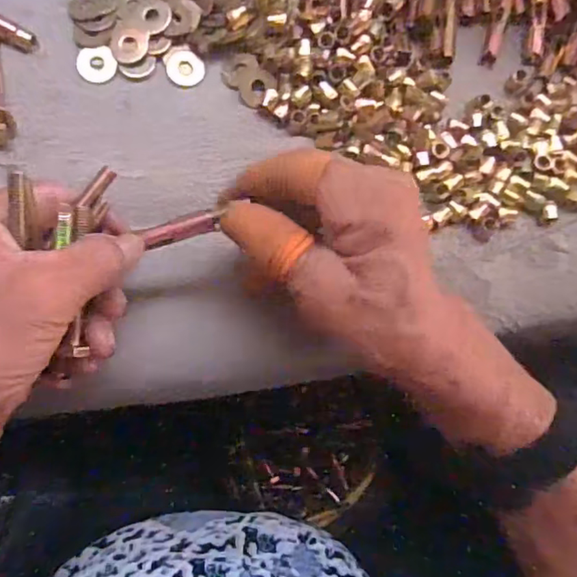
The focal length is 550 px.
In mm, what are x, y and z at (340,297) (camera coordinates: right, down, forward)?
(19, 5, 227)

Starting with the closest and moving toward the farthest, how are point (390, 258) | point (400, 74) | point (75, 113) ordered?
point (390, 258) → point (75, 113) → point (400, 74)

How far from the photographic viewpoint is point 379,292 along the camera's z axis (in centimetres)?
22.5

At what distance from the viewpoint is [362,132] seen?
12.36 inches

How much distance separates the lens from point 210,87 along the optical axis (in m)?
0.316

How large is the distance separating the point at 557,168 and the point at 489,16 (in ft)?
0.327

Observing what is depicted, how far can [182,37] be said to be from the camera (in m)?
0.317

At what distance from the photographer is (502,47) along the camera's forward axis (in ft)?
1.165

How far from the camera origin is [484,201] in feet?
1.053

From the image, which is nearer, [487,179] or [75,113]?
[75,113]

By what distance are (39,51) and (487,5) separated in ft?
0.849

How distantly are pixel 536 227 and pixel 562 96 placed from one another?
0.082 m

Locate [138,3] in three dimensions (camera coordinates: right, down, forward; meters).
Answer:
(-0.086, -0.157, 0.313)

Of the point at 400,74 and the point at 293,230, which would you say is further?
the point at 400,74

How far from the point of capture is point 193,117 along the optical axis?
0.308 metres

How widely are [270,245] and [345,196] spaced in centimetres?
3.7

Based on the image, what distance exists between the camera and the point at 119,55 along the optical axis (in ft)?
1.000

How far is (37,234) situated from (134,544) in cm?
20.2

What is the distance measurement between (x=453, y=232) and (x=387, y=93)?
8.4 cm

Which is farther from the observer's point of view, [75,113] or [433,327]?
[75,113]

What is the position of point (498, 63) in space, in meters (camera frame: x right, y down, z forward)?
(0.119, -0.129, 0.354)

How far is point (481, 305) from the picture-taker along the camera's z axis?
0.306 meters

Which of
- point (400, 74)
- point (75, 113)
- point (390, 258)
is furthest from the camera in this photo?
point (400, 74)
